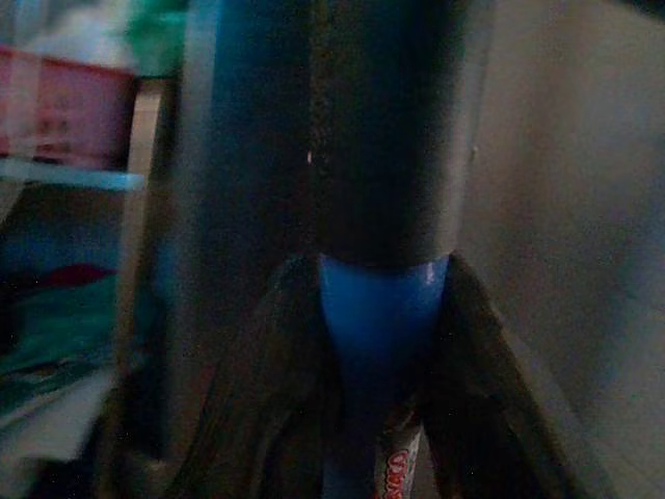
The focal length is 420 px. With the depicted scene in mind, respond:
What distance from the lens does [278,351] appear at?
0.202ft

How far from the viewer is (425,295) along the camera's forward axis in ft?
0.21

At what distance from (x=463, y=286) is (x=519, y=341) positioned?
12 millimetres

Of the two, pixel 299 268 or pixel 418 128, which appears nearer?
pixel 418 128

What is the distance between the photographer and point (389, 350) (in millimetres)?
66

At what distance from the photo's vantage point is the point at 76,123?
535mm

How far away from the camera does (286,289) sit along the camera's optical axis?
0.07 meters

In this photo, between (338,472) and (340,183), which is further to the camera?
(338,472)

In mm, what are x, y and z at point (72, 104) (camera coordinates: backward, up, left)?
(-522, 178, 325)

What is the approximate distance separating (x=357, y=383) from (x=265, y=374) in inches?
0.70

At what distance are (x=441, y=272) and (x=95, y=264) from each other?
1045mm

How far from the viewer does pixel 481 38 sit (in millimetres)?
55

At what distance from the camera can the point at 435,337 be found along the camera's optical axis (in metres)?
0.07

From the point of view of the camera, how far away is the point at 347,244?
0.198 feet

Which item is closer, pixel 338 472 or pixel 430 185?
pixel 430 185

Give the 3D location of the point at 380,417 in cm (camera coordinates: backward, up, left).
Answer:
(-7.3, -3.0, -0.9)

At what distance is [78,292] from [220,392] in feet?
2.90
